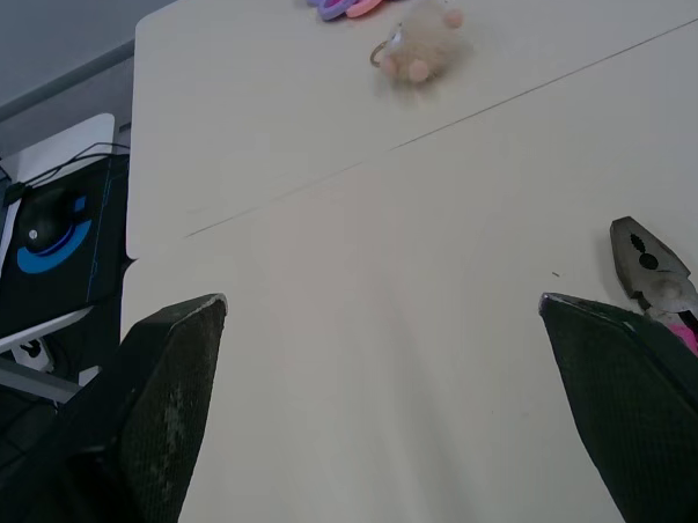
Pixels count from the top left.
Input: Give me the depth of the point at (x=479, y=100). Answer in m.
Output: about 0.338 m
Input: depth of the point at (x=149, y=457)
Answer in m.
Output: about 0.063 m
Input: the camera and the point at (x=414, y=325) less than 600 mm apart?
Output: yes
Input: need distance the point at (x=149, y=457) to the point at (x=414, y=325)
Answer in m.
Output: about 0.206 m
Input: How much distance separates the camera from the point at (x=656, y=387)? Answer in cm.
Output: about 6.5 cm
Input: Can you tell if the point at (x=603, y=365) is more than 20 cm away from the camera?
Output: no
